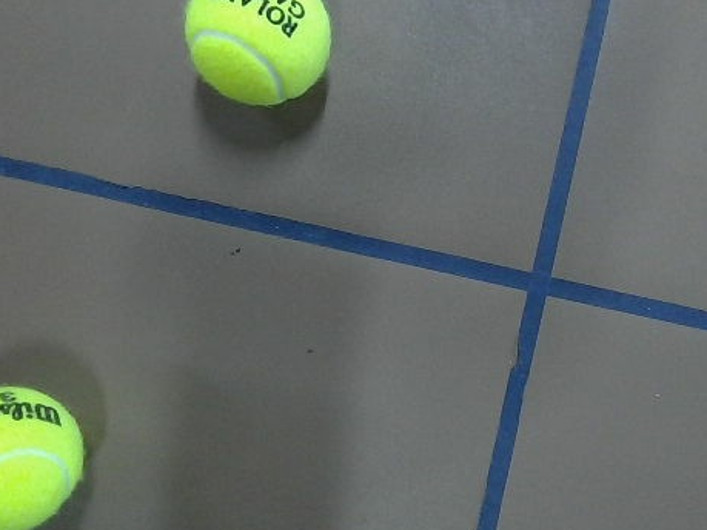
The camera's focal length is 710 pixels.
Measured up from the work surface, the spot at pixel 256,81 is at 4.9 centimeters.
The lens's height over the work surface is 37.4 centimeters.
